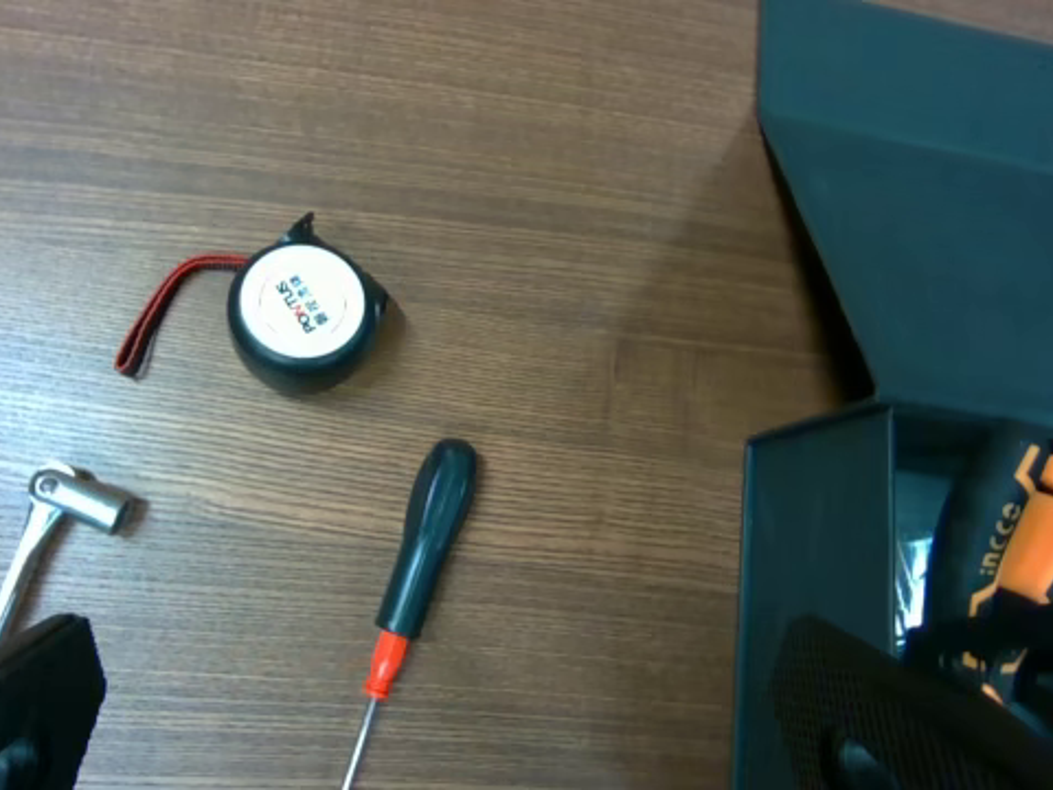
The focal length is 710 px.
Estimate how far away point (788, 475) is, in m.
0.28
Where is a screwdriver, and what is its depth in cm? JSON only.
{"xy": [444, 490], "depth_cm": 26.8}
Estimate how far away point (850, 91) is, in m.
0.36
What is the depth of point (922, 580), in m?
0.30
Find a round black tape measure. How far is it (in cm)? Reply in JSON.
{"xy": [306, 303], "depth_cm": 25.6}
